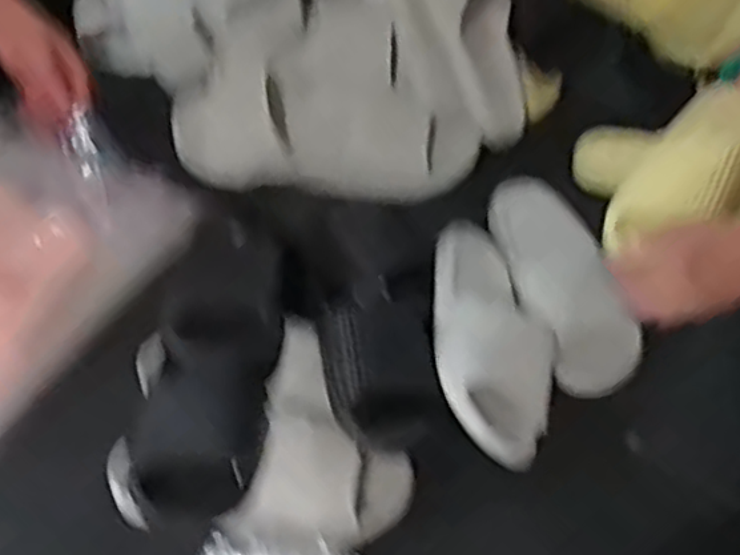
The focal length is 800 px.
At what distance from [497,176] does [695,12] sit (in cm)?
37.3

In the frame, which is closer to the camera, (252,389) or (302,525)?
(302,525)

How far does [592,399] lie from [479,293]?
0.148 metres

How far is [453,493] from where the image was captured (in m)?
0.695

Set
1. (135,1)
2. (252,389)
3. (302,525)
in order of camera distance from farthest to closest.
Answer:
(135,1), (252,389), (302,525)

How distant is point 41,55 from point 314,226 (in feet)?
1.173

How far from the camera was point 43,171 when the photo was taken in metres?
1.002

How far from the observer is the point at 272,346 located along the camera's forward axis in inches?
29.01

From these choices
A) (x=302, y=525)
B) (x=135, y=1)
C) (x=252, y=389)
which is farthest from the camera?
(x=135, y=1)

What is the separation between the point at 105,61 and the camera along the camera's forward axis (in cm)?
115.7

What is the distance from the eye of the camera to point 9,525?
0.715 metres

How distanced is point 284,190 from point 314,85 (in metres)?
0.162

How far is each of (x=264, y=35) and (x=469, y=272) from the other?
15.96 inches

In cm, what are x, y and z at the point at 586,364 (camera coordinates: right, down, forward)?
(20.5, 8.6, 75.9)

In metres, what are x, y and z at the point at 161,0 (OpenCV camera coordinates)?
(-0.265, -0.338, 1.103)

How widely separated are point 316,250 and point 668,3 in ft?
2.130

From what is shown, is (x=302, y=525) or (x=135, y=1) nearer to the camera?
(x=302, y=525)

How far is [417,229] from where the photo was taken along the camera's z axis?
2.861 feet

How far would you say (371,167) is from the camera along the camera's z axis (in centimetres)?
98.9

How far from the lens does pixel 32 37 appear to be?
0.925 m

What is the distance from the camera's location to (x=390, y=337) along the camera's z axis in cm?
73.9

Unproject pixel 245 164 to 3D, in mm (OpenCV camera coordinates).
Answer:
(-150, -126, 1005)
